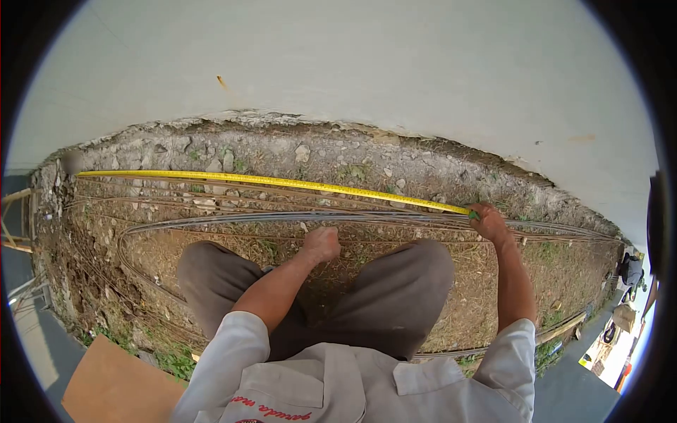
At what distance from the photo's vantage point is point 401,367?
234 mm

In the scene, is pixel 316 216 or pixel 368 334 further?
pixel 316 216

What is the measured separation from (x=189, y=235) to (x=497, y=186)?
1.205m

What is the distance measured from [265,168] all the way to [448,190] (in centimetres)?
63.8

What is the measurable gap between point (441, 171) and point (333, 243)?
45.6 cm

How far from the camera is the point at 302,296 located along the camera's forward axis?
28.02 inches

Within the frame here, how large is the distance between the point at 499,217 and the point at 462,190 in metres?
0.271

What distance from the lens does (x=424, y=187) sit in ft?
2.240

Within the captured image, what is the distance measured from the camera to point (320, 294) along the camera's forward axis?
28.15 inches

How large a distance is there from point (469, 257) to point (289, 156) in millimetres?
769

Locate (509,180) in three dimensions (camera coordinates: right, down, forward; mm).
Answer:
(735, -183, 669)

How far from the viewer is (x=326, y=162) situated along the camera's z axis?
0.671 meters

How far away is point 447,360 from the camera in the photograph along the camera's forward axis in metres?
0.239

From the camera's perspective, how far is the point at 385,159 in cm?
66.1

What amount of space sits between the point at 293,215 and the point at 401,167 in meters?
0.384

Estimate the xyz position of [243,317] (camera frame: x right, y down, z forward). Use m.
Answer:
(-0.131, 0.136, 0.281)

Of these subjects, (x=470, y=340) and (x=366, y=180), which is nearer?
(x=366, y=180)

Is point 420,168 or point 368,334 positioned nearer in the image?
point 368,334

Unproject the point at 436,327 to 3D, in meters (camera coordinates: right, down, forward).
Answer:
(0.430, 0.424, 0.752)

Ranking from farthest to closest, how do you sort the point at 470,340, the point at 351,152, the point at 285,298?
the point at 470,340
the point at 351,152
the point at 285,298

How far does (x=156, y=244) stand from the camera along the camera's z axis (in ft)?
2.243

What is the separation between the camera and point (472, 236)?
71.6 centimetres

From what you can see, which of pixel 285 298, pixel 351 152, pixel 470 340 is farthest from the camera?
pixel 470 340
